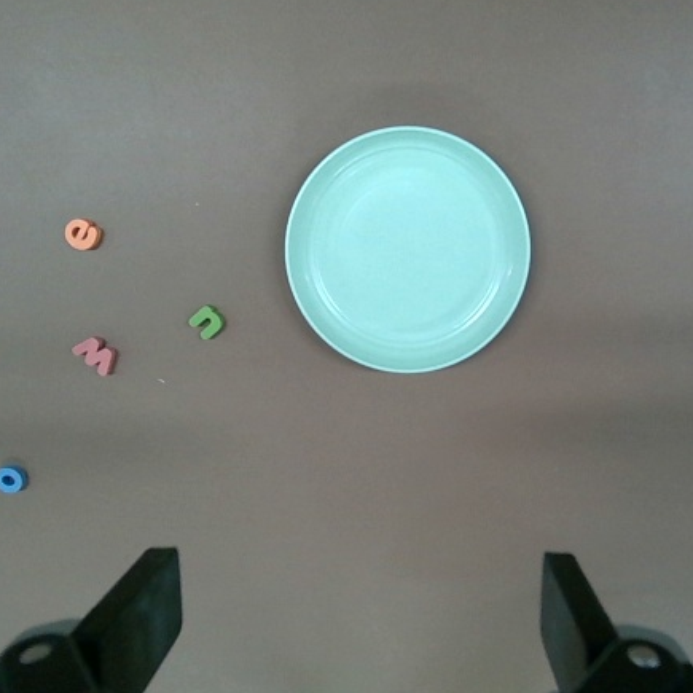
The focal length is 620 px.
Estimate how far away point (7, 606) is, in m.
0.604
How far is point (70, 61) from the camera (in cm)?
48.9
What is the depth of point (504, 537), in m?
0.584
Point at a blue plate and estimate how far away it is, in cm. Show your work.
Position in the image: (408, 236)
Opposite edges: (321, 162), (493, 335)
Span in the image = sqrt((493 - 321)**2 + (335 - 162)**2) = 244 px
Real span ~ 19.8 cm
Distance = focal length * real span / span in the image = 620 * 19.8 / 244 = 50.3 cm
